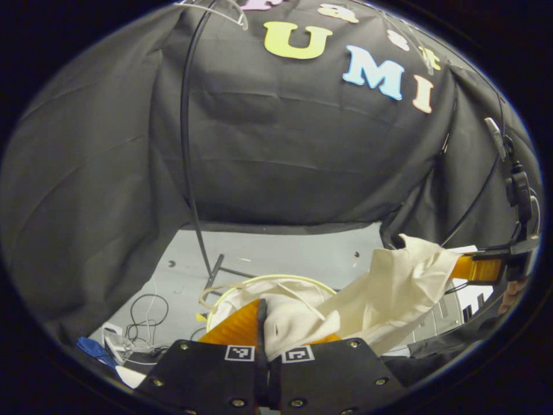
- Depth of pixel column 213, row 191 minus depth of the hamper at column 269, row 280? Reply in plain English.
- In this image, pixel column 213, row 191 is behind the hamper at column 269, row 280 by roughly 19.1 inches.
- Tell me how far into the scene pixel column 407, row 199 sits, measured from the camera. Reply in plain English.
- Pixel column 407, row 199 lies at roughly 48.3 inches from the camera.
- camera to pixel column 234, row 210 distance pls
Reply in plain English.
- Pixel column 234, row 210 appears at a camera distance of 43.7 inches.
